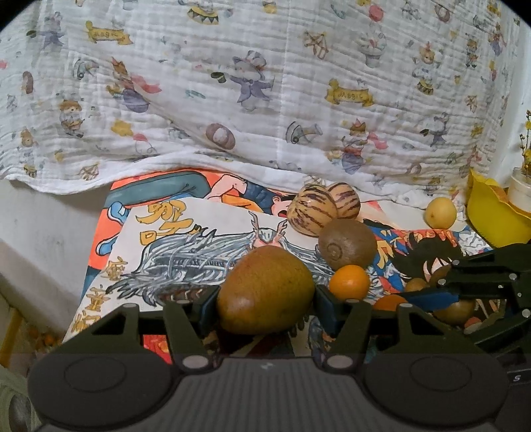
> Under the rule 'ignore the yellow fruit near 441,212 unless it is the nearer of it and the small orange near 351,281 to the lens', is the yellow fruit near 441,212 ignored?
Yes
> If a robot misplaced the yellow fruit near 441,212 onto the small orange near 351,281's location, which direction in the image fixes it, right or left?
Right
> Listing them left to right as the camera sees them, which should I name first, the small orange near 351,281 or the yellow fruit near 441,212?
The small orange
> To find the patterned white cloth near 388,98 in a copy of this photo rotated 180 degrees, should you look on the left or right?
Left
